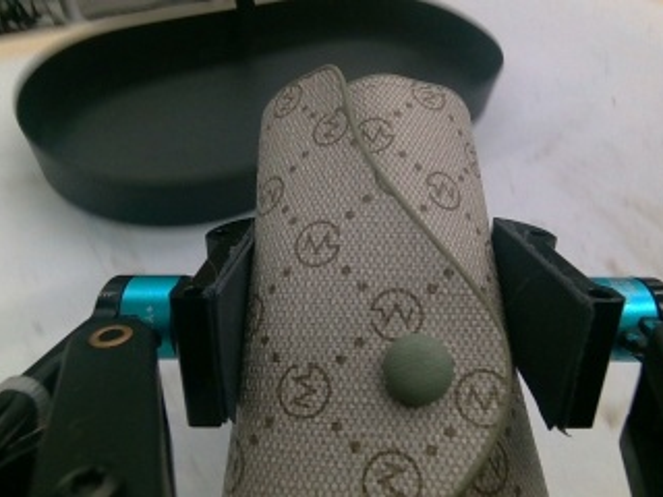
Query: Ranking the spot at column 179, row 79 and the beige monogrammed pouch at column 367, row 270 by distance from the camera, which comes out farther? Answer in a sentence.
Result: Depth comparison of the spot at column 179, row 79 and the beige monogrammed pouch at column 367, row 270: the farther is the spot at column 179, row 79.
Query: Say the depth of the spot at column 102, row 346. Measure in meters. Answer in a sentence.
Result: Seen from the camera, the spot at column 102, row 346 lies at a depth of 0.066 m.
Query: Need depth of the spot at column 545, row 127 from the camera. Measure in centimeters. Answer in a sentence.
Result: Measured from the camera, the spot at column 545, row 127 is 30.2 cm away.
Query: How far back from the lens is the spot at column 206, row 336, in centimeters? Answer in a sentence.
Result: The camera sees the spot at column 206, row 336 at a depth of 7.5 cm.
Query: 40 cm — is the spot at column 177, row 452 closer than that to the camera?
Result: yes
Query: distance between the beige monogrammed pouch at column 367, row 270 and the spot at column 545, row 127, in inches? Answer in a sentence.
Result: The vector from the beige monogrammed pouch at column 367, row 270 to the spot at column 545, row 127 has a length of 10.7 in.
